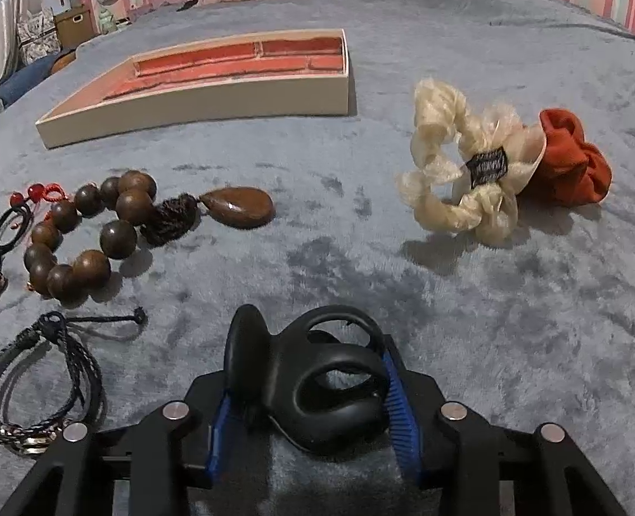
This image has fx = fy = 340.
Q1. Of the wooden beads at x=87, y=235 and the spot at x=203, y=128, which has the smaller depth?
A1. wooden beads at x=87, y=235

Q2. How far does the spot at x=152, y=271 sit from the wooden beads at x=87, y=235? Give it in centimetres. Digits only.
A2. 6.5

Q3. how far between the spot at x=534, y=302 and the spot at x=170, y=64
Give it in centimetres. Digits only.
A3. 54.1

Q4. Along the viewing direction, how far away is the spot at x=426, y=195? Give it in centimetres. Digits only.
A4. 13.2

Q5. At what distance from the camera does the spot at x=170, y=64 appear? Give it in centimetres. Digits only.
A5. 43.4

Q6. Need to know the nearer one: the spot at x=426, y=411 or the spot at x=152, y=271.
A6. spot at x=426, y=411

Q7. Looking at this photo, is the spot at x=534, y=302 or the spot at x=247, y=57 farther from where the picture was taken?
A7. spot at x=247, y=57

